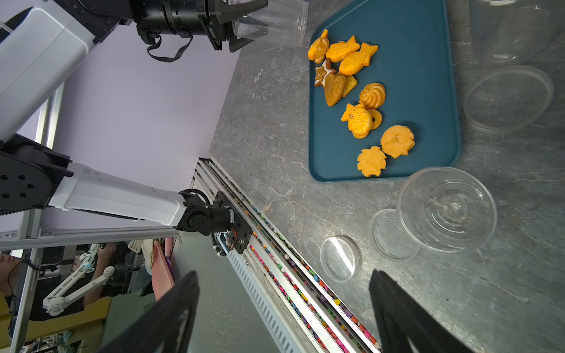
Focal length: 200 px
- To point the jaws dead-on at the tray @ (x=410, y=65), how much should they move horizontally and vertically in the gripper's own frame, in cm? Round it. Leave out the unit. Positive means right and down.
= +18, -9
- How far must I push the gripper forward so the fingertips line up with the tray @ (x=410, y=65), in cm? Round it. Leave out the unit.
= 26
